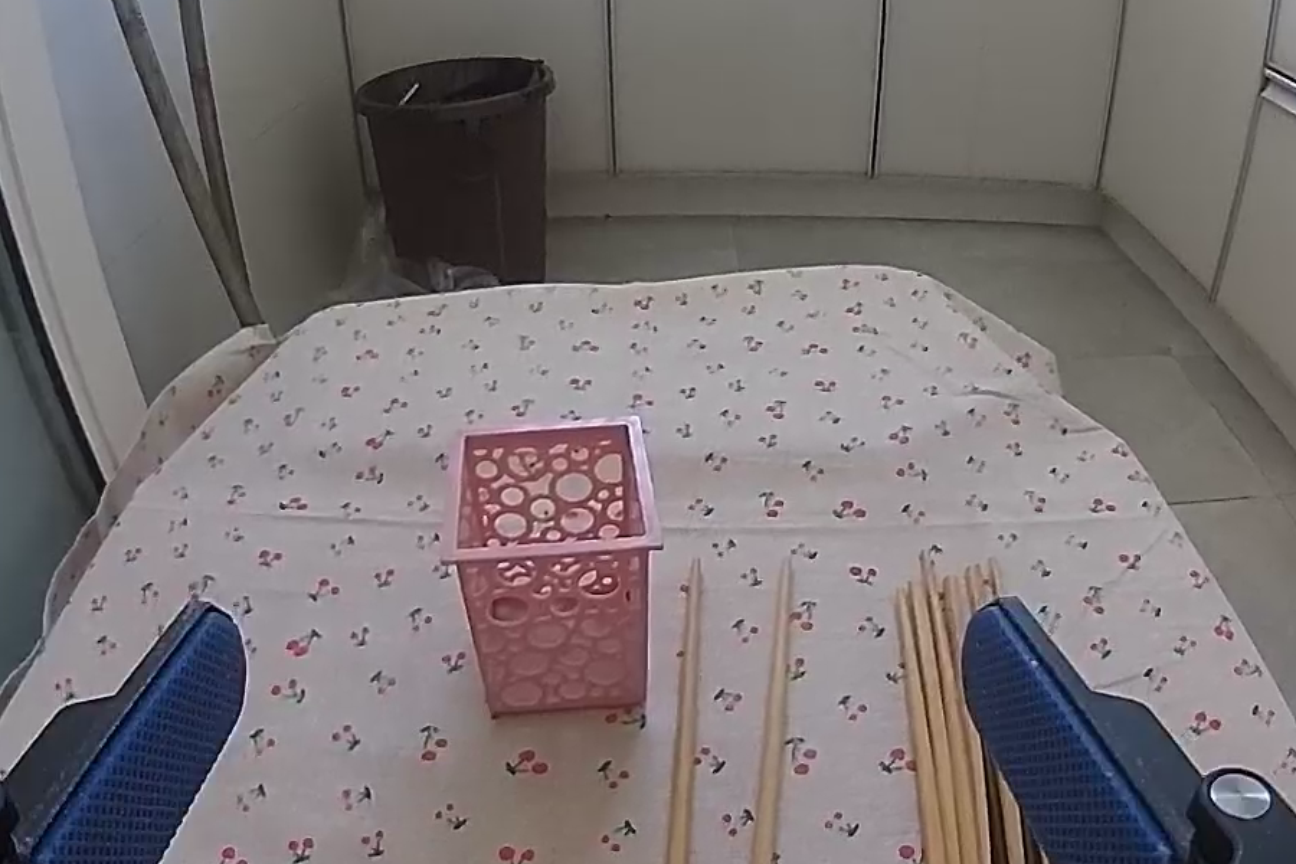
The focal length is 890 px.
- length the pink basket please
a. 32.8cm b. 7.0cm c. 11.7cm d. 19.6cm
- c
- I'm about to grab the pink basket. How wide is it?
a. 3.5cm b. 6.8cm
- b
